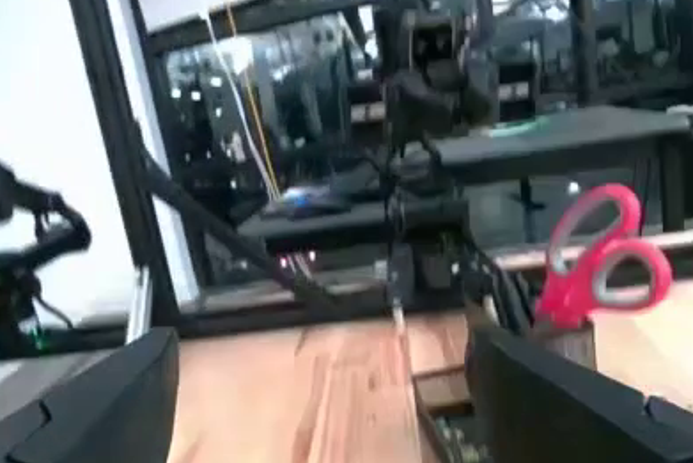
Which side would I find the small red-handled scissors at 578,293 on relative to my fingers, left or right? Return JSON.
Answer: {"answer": "right"}
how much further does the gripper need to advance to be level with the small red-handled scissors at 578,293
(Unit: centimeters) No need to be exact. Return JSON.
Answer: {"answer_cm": 25}
